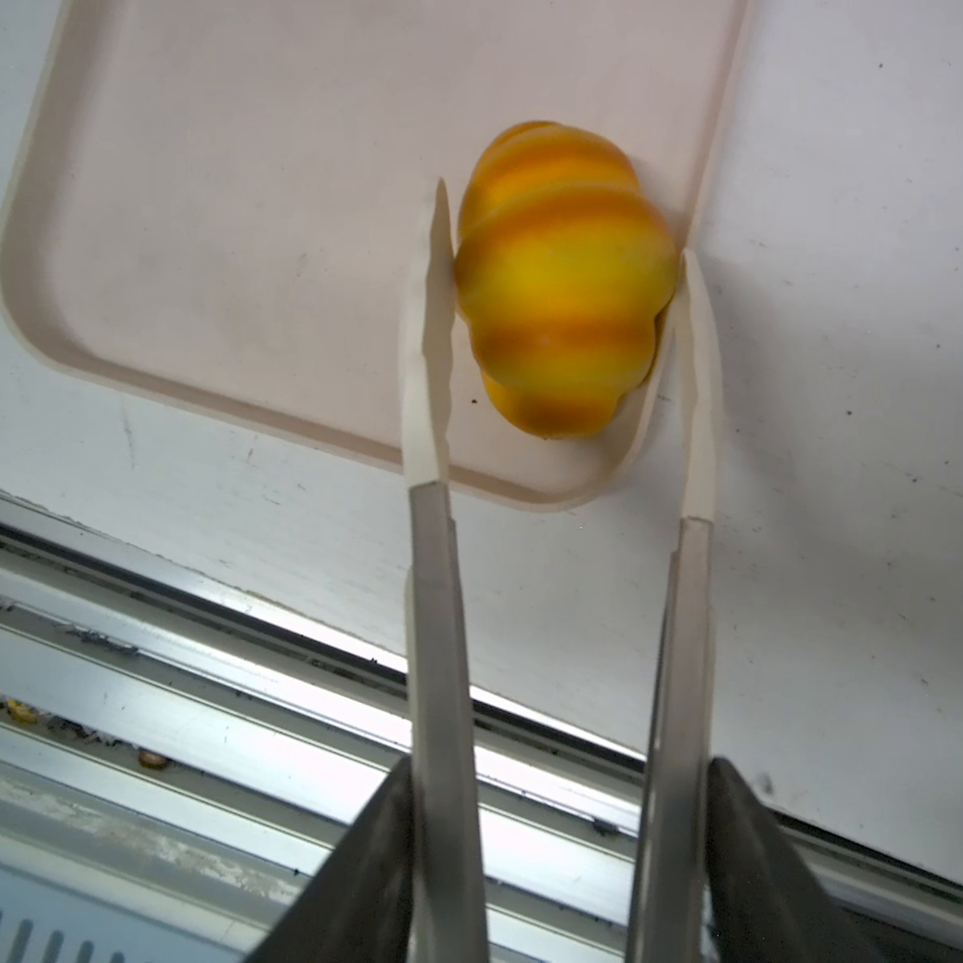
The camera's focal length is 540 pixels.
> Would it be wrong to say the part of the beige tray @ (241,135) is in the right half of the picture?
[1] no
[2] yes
[2]
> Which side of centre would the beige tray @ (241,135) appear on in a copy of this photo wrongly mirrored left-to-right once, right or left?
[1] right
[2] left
[1]
